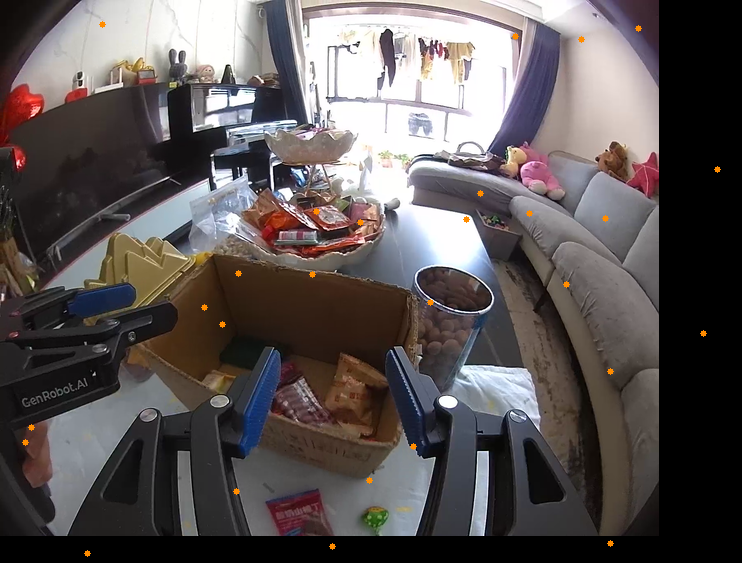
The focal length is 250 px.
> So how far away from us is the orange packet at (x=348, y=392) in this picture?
Roughly 250 mm.
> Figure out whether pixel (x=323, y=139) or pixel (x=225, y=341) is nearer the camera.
It's pixel (x=225, y=341).
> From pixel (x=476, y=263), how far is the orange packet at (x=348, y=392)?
Somewhere around 487 mm.
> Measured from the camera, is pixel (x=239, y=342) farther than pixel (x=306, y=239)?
no
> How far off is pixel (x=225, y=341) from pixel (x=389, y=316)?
My estimate is 226 mm.
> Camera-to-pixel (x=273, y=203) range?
About 495 mm.
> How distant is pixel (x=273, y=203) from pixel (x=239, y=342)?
They're about 293 mm apart.
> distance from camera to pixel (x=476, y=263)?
Pixel (x=476, y=263) sits about 559 mm away.
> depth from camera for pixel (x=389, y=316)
251 mm or so.
